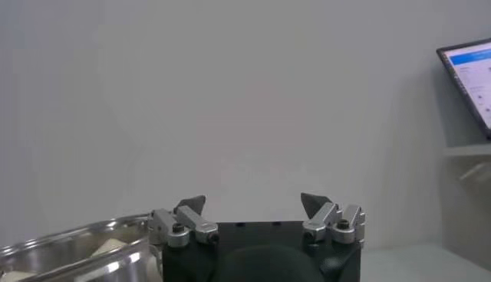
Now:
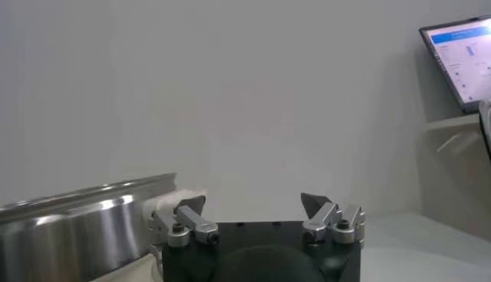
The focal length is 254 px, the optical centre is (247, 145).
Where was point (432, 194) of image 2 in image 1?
[456, 224]
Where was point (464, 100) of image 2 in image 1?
[488, 126]
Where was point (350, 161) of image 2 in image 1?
[365, 188]
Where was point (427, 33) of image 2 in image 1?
[446, 54]
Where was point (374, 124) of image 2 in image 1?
[390, 149]
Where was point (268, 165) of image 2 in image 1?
[280, 193]
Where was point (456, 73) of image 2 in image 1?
[479, 97]
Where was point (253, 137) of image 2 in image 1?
[264, 163]
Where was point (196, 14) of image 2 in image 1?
[205, 40]
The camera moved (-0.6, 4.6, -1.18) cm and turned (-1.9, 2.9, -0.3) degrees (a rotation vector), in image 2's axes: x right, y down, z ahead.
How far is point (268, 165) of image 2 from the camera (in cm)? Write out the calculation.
Same point in image 1: (280, 193)
Lens distortion: small
With the camera's turn undone = (280, 193) rotated by (1.9, -2.9, 0.3) degrees = (267, 184)
Disparity in y = 184 − 165 = 19 px
Pixels from centre = 184 − 145 = 39 px
Depth = (focal length × move down − pixels from centre × move ahead) ÷ disparity = (254 × 4.6 − 39 × (-1.18)) ÷ 19 = (1168.4 − (-46.02)) ÷ 19 = 1214.42 ÷ 19 = 63.9 cm
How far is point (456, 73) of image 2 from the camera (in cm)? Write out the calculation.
Same point in image 1: (479, 97)
Lens distortion: small
With the camera's turn undone = (479, 97) rotated by (1.9, -2.9, 0.3) degrees = (458, 92)
Disparity in y = 92 − 73 = 19 px
Pixels from centre = 92 − 145 = -53 px
Depth = (focal length × move down − pixels from centre × move ahead) ÷ disparity = (254 × 4.6 − (-53) × (-1.18)) ÷ 19 = (1168.4 − 62.54) ÷ 19 = 1105.86 ÷ 19 = 58.2 cm
